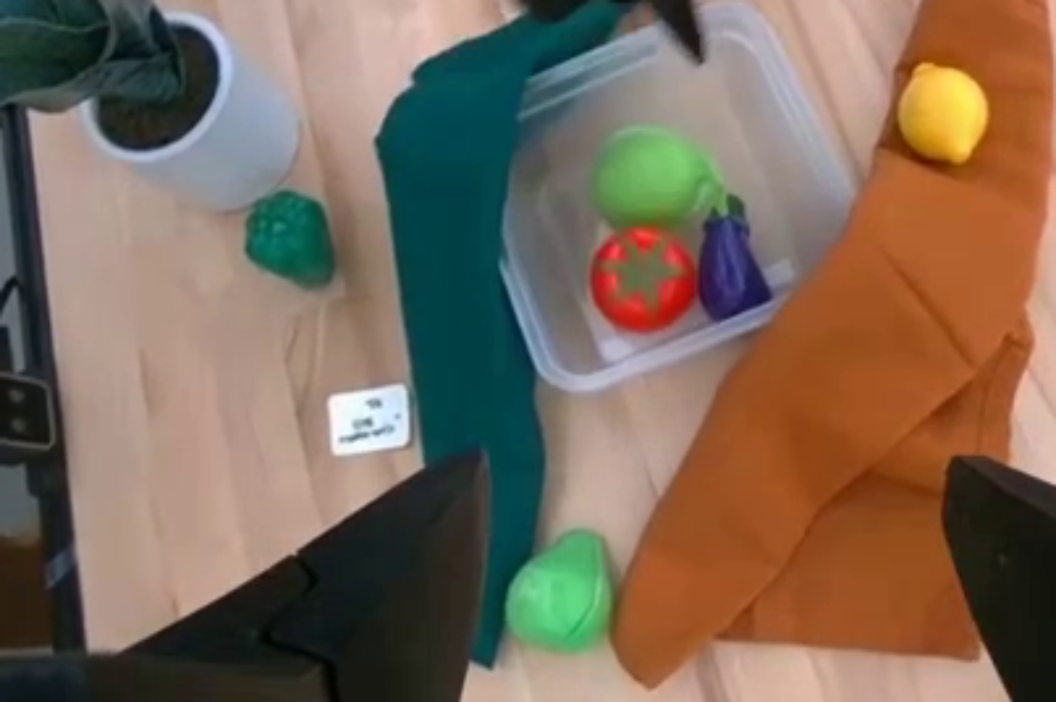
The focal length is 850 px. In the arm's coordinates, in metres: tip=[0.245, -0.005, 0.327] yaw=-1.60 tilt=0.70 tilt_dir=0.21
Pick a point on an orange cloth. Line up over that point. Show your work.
Orange cloth: pixel (790, 551)
Where the gripper would land: (780, 589)
Gap right in the picture ≈ 0.006 m
Gap up in the picture ≈ 0.017 m
Picture right, in the arm's axes = (cos(yaw), sin(yaw)) = (cos(-1.60), sin(-1.60)) = (-0.029, -1.000)
Picture up, in the arm's axes = (-sin(yaw), cos(yaw)) = (1.000, -0.029)
Move = gap right × picture right + gap up × picture up = 0.006 × (-0.029, -1.000) + 0.017 × (1.000, -0.029) = (0.017, -0.006) m
Target = tip + move = (0.245, -0.005) + (0.017, -0.006) = (0.262, -0.011) m
Distance to move = √(0.017² + (-0.006)²) = 0.018 m
Lined up already (within 0.02 m)? 0.018 < 0.02, so yes
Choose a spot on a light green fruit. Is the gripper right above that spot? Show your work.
Light green fruit: pixel (656, 184)
Where the gripper would land: (780, 589)
Gap right in the picture ≈ -0.053 m
Gap up in the picture ≈ 0.201 m
Picture right, in the arm's axes = (cos(yaw), sin(yaw)) = (cos(-1.60), sin(-1.60)) = (-0.029, -1.000)
Picture up, in the arm's axes = (-sin(yaw), cos(yaw)) = (1.000, -0.029)
Move = gap right × picture right + gap up × picture up = -0.053 × (-0.029, -1.000) + 0.201 × (1.000, -0.029) = (0.203, 0.047) m
Target = tip + move = (0.245, -0.005) + (0.203, 0.047) = (0.448, 0.042) m
Distance to move = √(0.203² + 0.047²) = 0.208 m
Lined up (within 0.02 m)? 0.208 ≥ 0.02, so no
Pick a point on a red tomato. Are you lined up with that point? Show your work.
Red tomato: pixel (645, 263)
Where the gripper would land: (780, 589)
Gap right in the picture ≈ -0.059 m
Gap up in the picture ≈ 0.156 m
Picture right, in the arm's axes = (cos(yaw), sin(yaw)) = (cos(-1.60), sin(-1.60)) = (-0.029, -1.000)
Picture up, in the arm's axes = (-sin(yaw), cos(yaw)) = (1.000, -0.029)
Move = gap right × picture right + gap up × picture up = -0.059 × (-0.029, -1.000) + 0.156 × (1.000, -0.029) = (0.158, 0.054) m
Target = tip + move = (0.245, -0.005) + (0.158, 0.054) = (0.403, 0.049) m
Distance to move = √(0.158² + 0.054²) = 0.167 m
Lined up (within 0.02 m)? 0.167 ≥ 0.02, so no
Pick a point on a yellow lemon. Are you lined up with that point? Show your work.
Yellow lemon: pixel (942, 103)
Where the gripper would land: (780, 589)
Gap right in the picture ≈ 0.095 m
Gap up in the picture ≈ 0.240 m
Picture right, in the arm's axes = (cos(yaw), sin(yaw)) = (cos(-1.60), sin(-1.60)) = (-0.029, -1.000)
Picture up, in the arm's axes = (-sin(yaw), cos(yaw)) = (1.000, -0.029)
Move = gap right × picture right + gap up × picture up = 0.095 × (-0.029, -1.000) + 0.240 × (1.000, -0.029) = (0.237, -0.102) m
Target = tip + move = (0.245, -0.005) + (0.237, -0.102) = (0.482, -0.107) m
Distance to move = √(0.237² + (-0.102)²) = 0.258 m
Lined up (within 0.02 m)? 0.258 ≥ 0.02, so no
